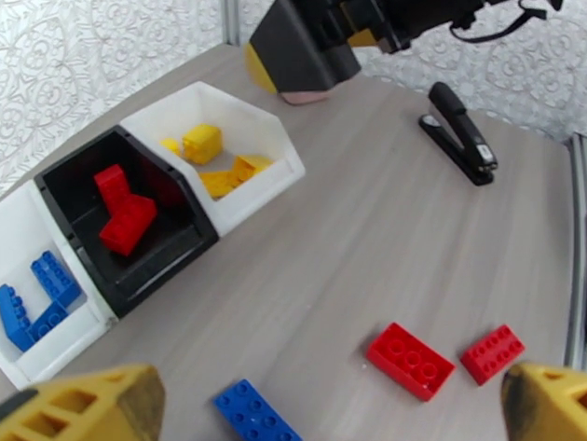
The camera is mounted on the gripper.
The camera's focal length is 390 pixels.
* **the black stapler lateral side relative to the gripper:** right
* **in-plane offset from the tool axis to the blue lego at <240, 404>:** 6.2 cm to the left and 15.4 cm down
* **end effector to the yellow brick at <204, 140> axial:** 36.5 cm
* **finger-to-black bin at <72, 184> gap:** 38.7 cm
